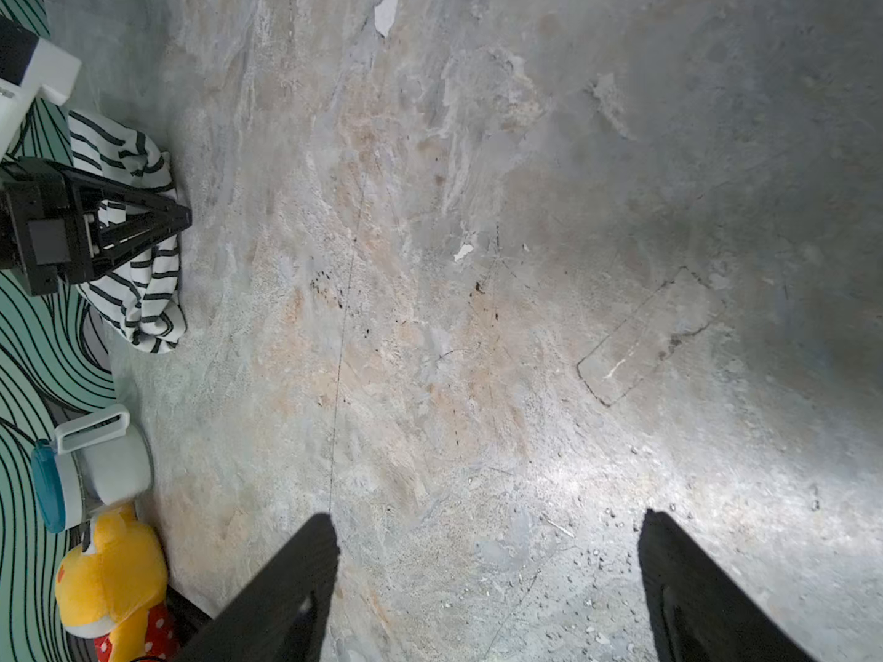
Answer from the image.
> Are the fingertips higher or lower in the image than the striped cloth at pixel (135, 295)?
lower
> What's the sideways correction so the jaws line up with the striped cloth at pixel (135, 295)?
left 29.7 cm
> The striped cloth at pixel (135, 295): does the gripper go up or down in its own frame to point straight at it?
down
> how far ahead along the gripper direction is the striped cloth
approx. 26.1 cm
